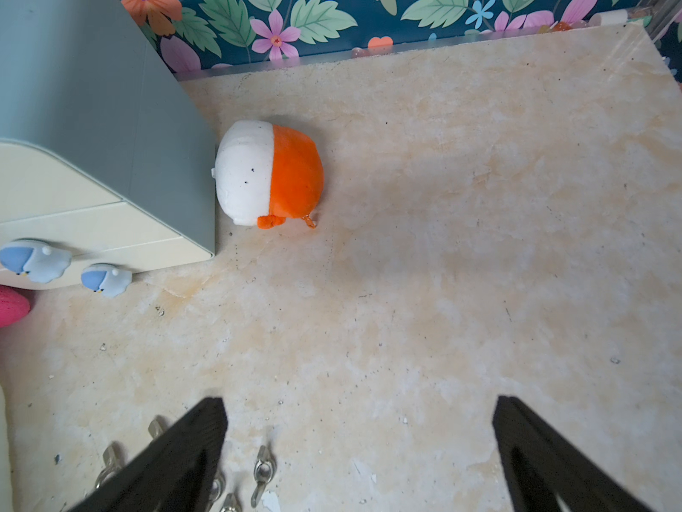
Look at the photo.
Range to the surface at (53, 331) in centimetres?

27.1 cm

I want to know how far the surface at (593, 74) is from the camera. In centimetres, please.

32.0 cm

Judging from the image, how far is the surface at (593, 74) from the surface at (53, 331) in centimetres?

61.5 cm

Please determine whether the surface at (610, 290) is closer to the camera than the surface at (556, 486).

no

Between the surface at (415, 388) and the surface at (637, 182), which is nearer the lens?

the surface at (415, 388)

